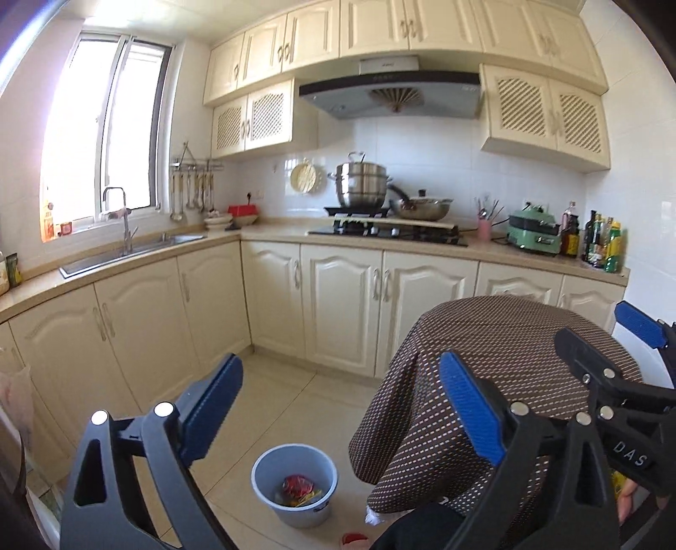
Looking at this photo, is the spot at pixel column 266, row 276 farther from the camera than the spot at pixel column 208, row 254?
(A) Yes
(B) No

A

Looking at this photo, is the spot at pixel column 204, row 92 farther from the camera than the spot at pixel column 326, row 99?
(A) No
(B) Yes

B

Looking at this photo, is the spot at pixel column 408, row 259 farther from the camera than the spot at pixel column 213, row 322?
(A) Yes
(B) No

B

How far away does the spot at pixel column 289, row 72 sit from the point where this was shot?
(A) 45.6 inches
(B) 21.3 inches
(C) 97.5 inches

A

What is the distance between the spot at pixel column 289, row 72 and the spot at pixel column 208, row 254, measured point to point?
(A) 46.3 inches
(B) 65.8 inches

A

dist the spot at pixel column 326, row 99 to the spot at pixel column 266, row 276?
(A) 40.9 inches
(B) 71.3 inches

A

